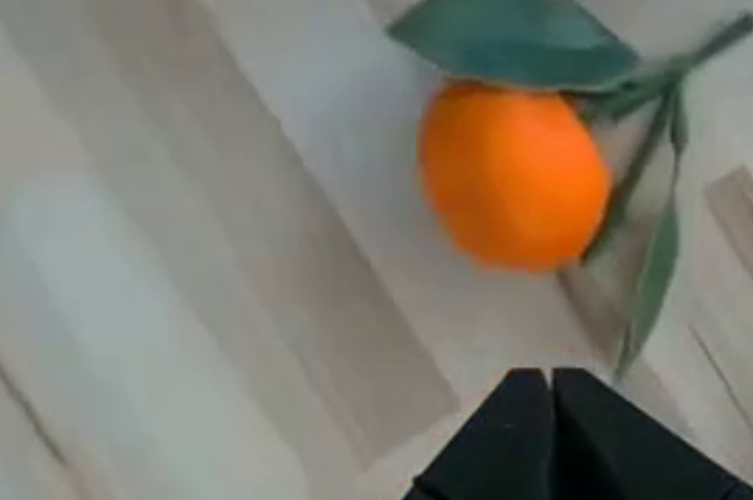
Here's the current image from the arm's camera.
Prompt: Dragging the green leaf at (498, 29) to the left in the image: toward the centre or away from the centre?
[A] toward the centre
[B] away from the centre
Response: A

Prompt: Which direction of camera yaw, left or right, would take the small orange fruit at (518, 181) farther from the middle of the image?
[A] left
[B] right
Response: A

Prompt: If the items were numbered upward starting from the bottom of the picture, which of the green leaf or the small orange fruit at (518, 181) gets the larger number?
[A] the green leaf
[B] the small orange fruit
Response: A

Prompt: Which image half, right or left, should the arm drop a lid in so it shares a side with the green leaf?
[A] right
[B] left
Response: A

